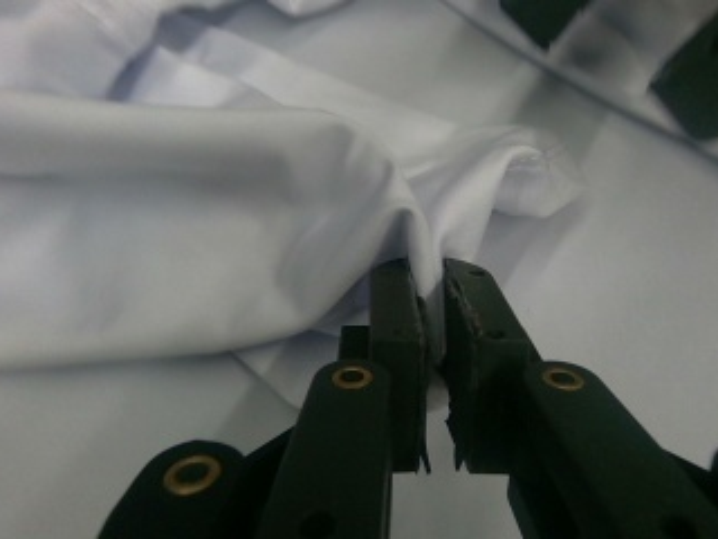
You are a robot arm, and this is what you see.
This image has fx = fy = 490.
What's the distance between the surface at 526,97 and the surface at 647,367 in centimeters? 9.4
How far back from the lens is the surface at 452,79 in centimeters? 16.3
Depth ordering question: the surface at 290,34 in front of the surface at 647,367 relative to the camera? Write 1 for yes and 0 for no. 0
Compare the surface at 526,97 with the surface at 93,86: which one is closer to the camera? surface at 93,86
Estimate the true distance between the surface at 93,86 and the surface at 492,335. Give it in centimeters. 11.7
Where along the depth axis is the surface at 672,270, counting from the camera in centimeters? 14.0
